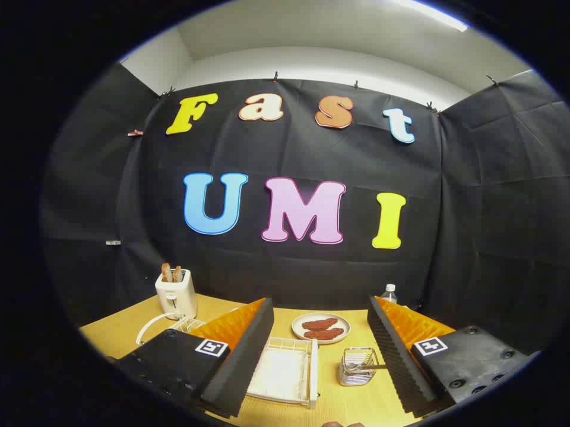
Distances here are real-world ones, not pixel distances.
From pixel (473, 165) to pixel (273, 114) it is 106.4 cm.
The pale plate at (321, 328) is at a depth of 52.9 cm.
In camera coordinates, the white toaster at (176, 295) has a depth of 50.7 cm.
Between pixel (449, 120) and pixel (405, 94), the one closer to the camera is pixel (449, 120).
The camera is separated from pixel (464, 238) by 64.0 cm.
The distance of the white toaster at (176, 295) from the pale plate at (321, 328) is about 49.5 cm.
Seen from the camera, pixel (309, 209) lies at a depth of 79.3 cm.
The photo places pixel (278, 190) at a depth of 80.1 cm.
